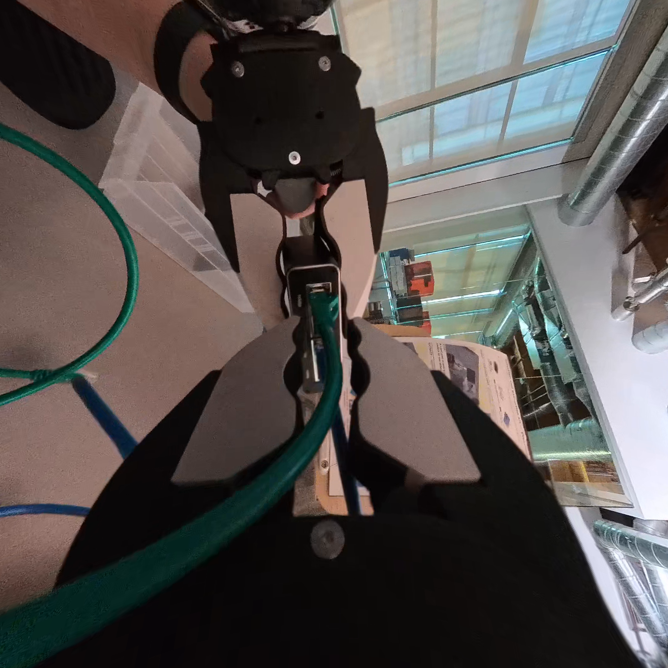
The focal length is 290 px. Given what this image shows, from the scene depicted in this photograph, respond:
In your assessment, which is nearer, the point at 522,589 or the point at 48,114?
the point at 522,589

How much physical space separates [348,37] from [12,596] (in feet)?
10.399

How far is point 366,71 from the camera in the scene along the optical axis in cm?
240.6

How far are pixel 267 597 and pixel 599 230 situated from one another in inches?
155.92

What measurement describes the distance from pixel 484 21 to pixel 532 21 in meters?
0.359

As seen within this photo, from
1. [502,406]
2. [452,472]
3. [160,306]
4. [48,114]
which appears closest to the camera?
[452,472]

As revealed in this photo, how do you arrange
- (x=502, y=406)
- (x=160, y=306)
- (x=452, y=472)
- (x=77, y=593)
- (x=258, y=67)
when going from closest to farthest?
(x=77, y=593) → (x=452, y=472) → (x=258, y=67) → (x=160, y=306) → (x=502, y=406)

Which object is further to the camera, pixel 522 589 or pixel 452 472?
pixel 452 472

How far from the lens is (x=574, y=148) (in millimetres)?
2961

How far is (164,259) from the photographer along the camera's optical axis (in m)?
0.377

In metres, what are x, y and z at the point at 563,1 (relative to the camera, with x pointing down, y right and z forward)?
(-2.334, 1.611, 2.081)

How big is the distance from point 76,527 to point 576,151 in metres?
4.321

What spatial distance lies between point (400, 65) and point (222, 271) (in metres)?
2.966

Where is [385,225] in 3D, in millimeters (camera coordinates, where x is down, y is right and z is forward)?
(-1283, 604, 3444)

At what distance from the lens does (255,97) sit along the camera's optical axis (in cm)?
13.8

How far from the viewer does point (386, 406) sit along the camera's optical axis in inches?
3.21

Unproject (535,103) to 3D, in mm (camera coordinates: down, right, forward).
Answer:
(-2087, 1827, 2673)

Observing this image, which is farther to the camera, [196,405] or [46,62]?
[46,62]

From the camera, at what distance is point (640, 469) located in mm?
2111

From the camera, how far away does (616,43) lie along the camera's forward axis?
224.1 cm

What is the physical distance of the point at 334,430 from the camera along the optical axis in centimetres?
11.9

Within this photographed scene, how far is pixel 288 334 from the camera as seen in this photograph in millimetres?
113

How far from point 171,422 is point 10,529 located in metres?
0.261
